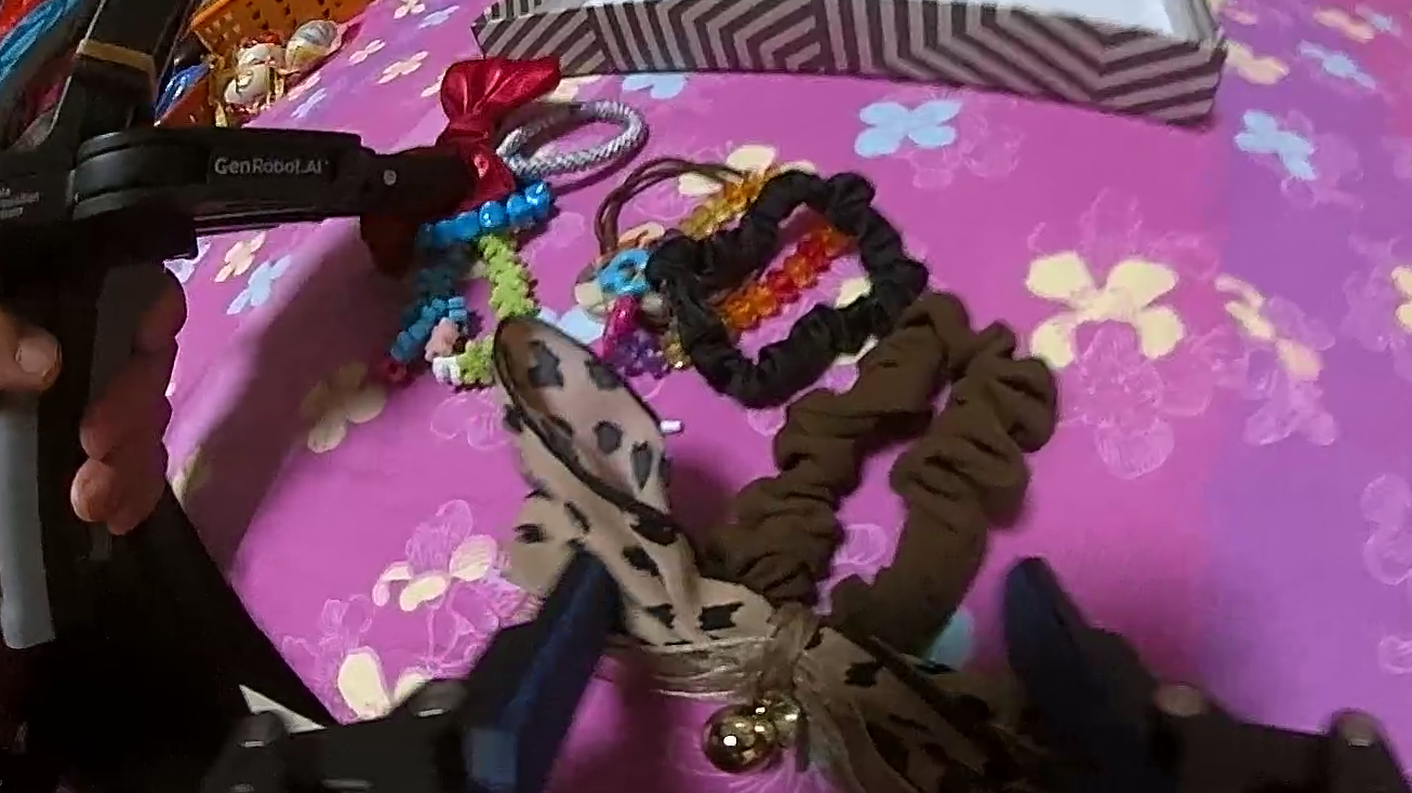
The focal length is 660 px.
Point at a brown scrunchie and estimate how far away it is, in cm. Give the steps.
Position in the image: (960, 479)
Edges: (789, 408), (988, 528)
Apparent span = √((988 − 789)² + (528 − 408)²) = 232 px
Actual span ≈ 4.7 cm
Depth = focal length × actual span ÷ apparent span = 660 × 4.7 ÷ 232 = 13.4 cm
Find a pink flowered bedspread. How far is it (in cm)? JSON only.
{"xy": [1369, 337], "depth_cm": 14.0}
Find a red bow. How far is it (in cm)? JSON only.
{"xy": [480, 93], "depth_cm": 21.1}
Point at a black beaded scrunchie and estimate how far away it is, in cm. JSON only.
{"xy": [690, 273], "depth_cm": 16.0}
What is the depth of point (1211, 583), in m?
0.12
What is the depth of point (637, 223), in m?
0.20
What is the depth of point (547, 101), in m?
0.26
